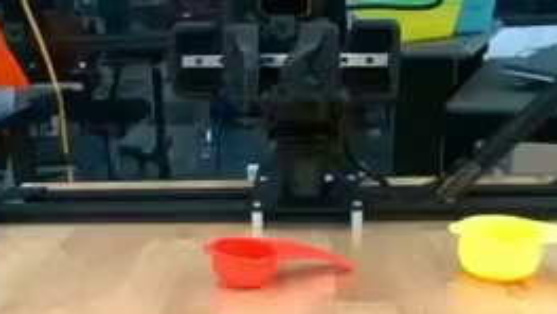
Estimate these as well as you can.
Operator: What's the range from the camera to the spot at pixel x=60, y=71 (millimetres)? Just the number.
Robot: 3350
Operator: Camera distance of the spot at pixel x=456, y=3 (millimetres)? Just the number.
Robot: 1283
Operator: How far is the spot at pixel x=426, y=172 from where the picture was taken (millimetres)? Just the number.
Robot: 1107
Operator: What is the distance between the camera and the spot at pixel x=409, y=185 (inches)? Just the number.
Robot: 31.9
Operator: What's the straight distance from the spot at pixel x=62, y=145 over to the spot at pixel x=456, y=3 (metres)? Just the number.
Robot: 2.046
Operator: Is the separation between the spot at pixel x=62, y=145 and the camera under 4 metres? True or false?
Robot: true
